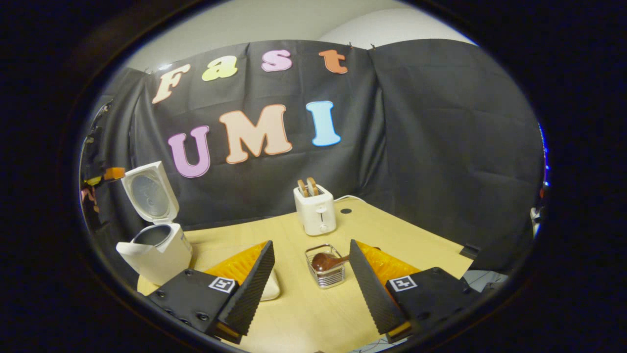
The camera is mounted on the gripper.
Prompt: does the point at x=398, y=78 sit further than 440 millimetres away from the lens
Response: yep

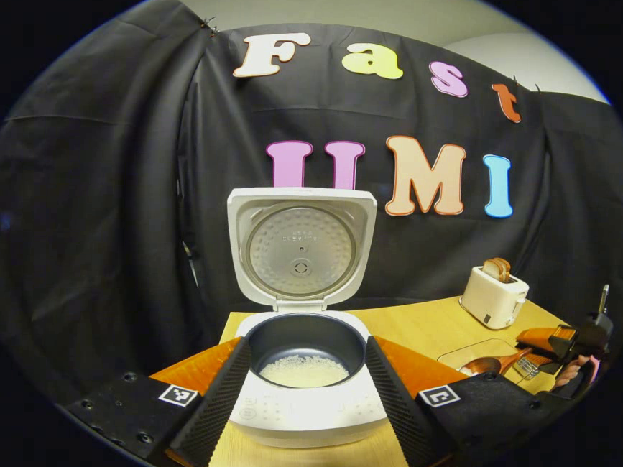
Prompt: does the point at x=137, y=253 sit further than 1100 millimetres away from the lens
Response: nope

